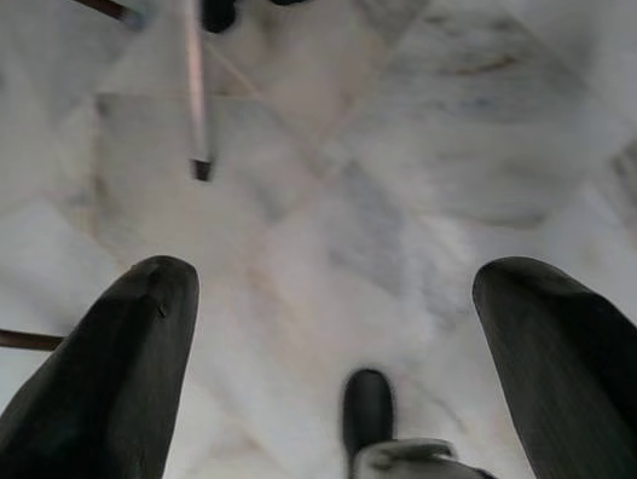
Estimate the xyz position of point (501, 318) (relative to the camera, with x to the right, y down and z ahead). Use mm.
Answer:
(34, 15, 92)

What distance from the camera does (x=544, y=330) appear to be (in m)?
0.076

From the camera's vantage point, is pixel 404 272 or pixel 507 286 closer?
pixel 507 286

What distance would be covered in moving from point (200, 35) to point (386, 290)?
0.382 meters

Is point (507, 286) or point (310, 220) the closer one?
point (507, 286)

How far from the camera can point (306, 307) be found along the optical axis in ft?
2.129

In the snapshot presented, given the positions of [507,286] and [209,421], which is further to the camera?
[209,421]

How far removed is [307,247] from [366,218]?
8.9cm

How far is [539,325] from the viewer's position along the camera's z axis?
77mm

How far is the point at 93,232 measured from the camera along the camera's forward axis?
0.676m

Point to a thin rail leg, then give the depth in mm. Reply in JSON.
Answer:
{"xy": [194, 64], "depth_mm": 554}

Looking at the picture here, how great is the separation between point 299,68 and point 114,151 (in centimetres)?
28.8

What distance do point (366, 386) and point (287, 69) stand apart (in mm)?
445

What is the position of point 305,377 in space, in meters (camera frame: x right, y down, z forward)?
(-0.017, 0.181, 0.637)

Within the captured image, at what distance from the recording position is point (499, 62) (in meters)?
0.714

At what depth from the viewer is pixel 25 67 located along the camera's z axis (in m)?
0.759

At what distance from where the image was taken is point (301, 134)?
2.230ft

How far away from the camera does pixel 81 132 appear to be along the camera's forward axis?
71.1 centimetres
